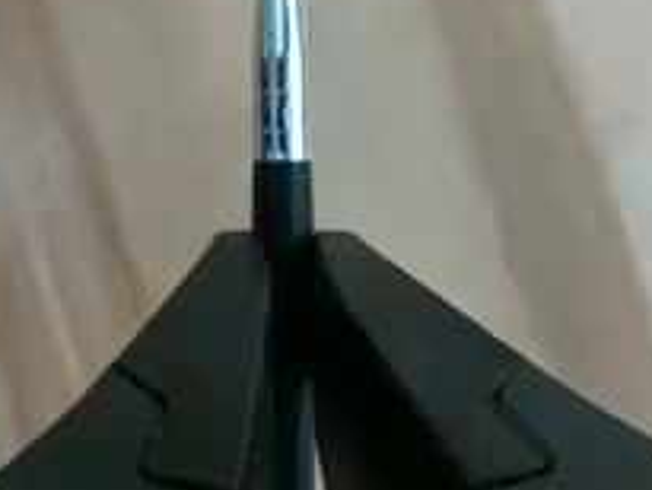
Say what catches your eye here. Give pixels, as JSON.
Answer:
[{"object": "metal ferrule", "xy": [281, 58]}]

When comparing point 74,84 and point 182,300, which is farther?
point 74,84

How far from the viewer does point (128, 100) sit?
0.16m

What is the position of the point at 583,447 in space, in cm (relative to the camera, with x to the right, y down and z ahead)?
(1.6, 1.2, 6.8)

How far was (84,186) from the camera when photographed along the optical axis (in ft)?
0.51

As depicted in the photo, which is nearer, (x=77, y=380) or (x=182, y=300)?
(x=182, y=300)

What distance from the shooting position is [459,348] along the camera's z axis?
8.2 cm

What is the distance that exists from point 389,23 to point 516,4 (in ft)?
0.07

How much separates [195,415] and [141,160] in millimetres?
93

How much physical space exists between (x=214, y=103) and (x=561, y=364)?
0.07 meters

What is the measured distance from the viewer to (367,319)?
8.7 centimetres

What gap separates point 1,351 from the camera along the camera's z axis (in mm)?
155

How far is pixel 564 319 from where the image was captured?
16.8 cm

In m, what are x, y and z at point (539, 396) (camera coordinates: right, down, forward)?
(0.014, 0.010, 0.075)

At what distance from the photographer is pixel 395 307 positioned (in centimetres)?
9.0

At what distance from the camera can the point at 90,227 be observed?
0.16m

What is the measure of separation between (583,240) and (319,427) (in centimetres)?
7.8
